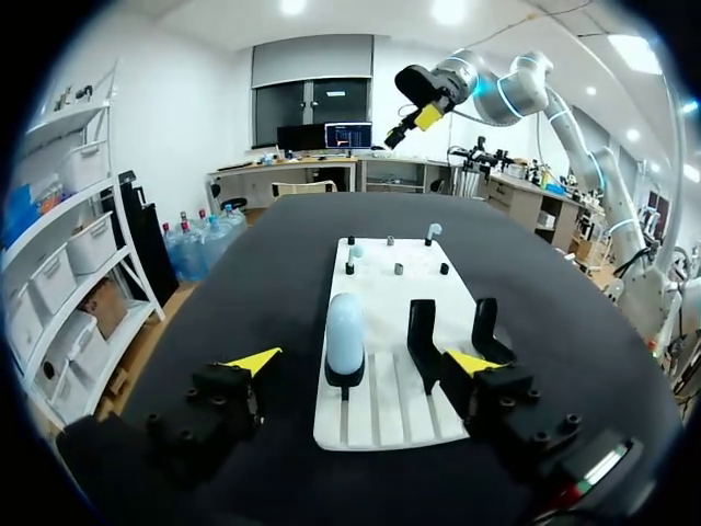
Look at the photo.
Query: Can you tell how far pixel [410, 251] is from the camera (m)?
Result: 0.334 m from the camera.
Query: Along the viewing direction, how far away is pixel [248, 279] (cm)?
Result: Around 27.5 cm.
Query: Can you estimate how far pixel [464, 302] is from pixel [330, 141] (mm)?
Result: Straight line: 2645 mm.
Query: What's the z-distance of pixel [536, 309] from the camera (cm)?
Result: About 22.4 cm from the camera.
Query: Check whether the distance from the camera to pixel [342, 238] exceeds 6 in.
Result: Yes
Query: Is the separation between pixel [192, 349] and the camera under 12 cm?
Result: No
